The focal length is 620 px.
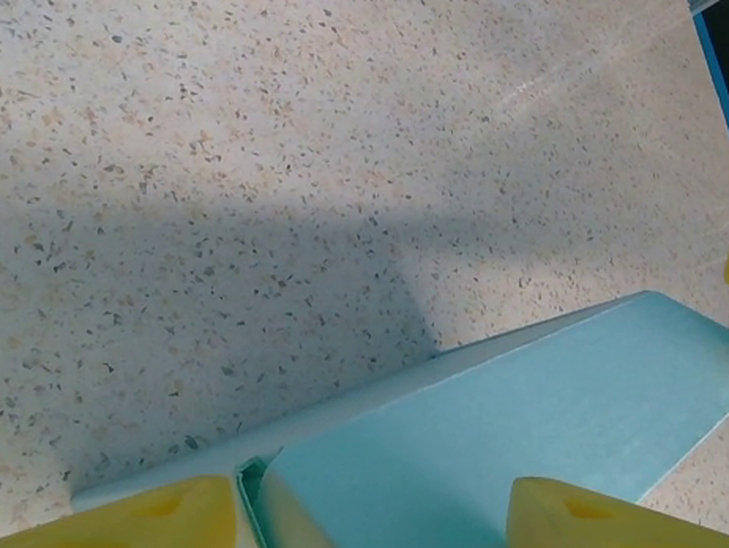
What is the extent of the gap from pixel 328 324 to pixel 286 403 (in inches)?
1.45

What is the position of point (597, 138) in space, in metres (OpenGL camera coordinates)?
(0.163, 0.095, -0.430)

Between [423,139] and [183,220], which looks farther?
[423,139]

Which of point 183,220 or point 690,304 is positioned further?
point 690,304

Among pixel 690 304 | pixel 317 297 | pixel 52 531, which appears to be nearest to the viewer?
pixel 52 531

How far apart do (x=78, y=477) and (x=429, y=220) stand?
0.611 feet

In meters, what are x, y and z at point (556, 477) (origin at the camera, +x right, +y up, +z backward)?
(0.035, -0.038, -0.112)

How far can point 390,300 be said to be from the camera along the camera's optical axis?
26.3cm

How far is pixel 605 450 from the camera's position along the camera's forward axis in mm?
122

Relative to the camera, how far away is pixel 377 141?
288 mm

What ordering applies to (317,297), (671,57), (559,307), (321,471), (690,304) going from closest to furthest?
(321,471) < (317,297) < (559,307) < (690,304) < (671,57)

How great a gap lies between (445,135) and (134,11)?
16.1 cm

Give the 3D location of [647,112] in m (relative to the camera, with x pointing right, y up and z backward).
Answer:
(0.231, 0.131, -0.501)

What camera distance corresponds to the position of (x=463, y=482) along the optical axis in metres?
0.104

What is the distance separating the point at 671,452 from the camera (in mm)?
128

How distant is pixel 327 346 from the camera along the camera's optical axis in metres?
0.235

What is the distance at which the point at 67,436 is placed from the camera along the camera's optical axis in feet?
0.560

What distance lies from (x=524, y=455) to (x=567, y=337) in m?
0.046

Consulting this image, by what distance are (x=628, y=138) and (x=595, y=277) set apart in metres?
0.150

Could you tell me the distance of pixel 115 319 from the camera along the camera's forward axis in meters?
0.189

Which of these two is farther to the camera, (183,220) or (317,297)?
(317,297)

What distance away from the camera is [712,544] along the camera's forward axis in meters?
0.068

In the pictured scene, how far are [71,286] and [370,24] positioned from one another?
0.665 feet
